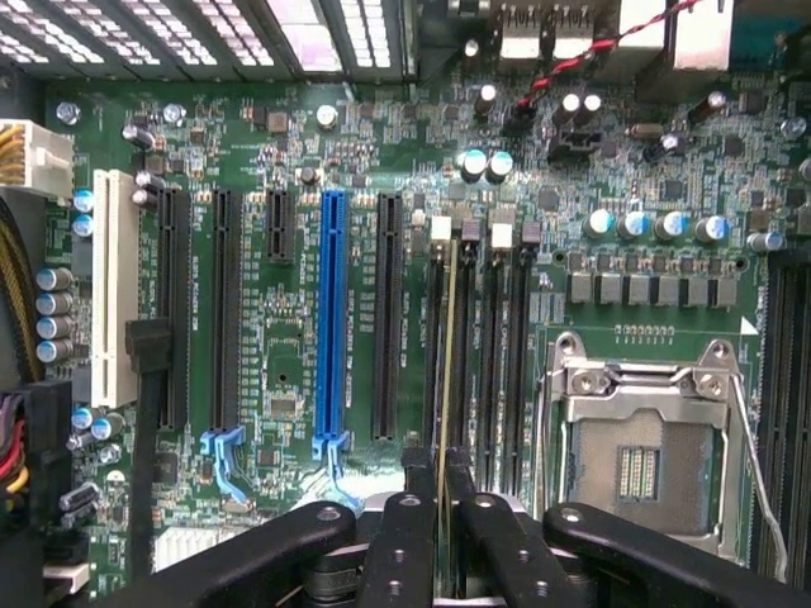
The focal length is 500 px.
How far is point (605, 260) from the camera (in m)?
0.18
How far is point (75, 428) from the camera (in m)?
0.19
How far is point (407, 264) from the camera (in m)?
0.19
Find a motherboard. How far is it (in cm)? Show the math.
Location: (382, 271)
Opposite edges: (50, 340), (765, 317)
Apparent span = sqrt((765 - 50)^2 + (340 - 317)^2) = 715 px
Real span: about 27.2 cm
Depth = focal length * real span / apparent span = 500 * 27.2 / 715 = 19.0 cm
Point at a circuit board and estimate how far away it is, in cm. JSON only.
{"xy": [249, 139], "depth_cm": 19.0}
